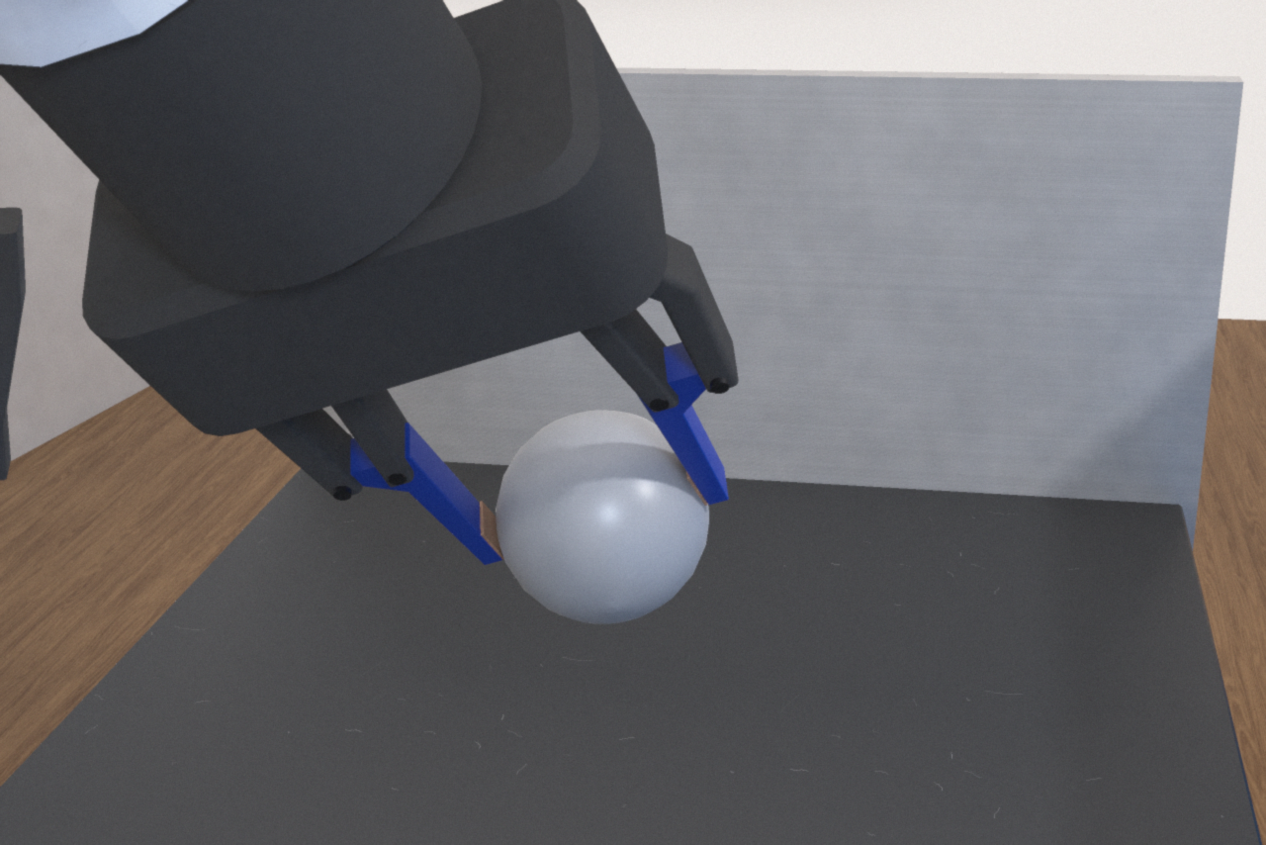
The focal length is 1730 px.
the spot at pixel (567,419) camera distance (cm)	45.5
line length the ball near (600,517) to the spot at pixel (60,563) (cm)	284.2
viewer distance to the spot at pixel (374,250) (cm)	31.7
farther from viewpoint the ball near (600,517) vs the spot at pixel (518,181)	ball near (600,517)
the spot at pixel (266,108) depth value (cm)	28.6
the spot at pixel (60,563) depth (from camera) (cm)	308.0
